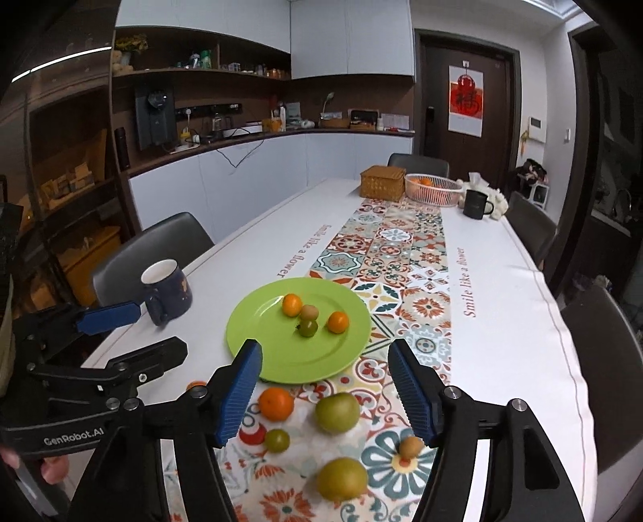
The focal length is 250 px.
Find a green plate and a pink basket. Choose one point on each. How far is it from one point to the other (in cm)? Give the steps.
Green plate: at (293, 359), depth ≈ 32.9 cm
Pink basket: at (445, 192), depth ≈ 82.5 cm
Gap in the image plane ≈ 66.1 cm
Depth gap = 82.5 − 32.9 = 49.6 cm
Straight-line distance = √(gap in the image plane² + depth gap²) = √(66.1² + 49.6²) = 82.6 cm
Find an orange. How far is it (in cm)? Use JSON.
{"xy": [275, 401], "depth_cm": 24.7}
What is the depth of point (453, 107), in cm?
165.6
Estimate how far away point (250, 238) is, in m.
0.66
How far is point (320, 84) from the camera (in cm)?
179.4
